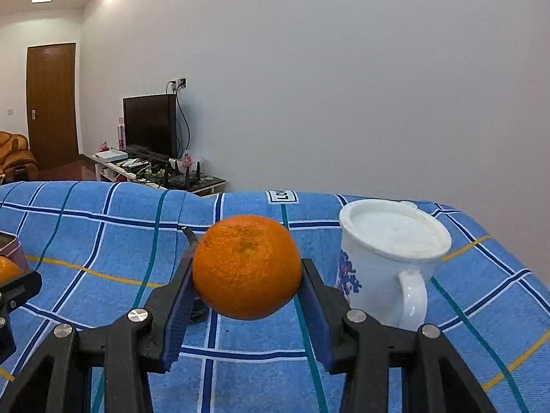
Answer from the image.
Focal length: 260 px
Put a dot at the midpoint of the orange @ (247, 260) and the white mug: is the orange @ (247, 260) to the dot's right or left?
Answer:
left
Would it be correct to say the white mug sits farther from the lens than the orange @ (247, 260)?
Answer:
yes
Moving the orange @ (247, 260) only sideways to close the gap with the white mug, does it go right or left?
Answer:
right
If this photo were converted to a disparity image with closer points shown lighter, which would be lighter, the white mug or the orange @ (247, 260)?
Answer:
the orange
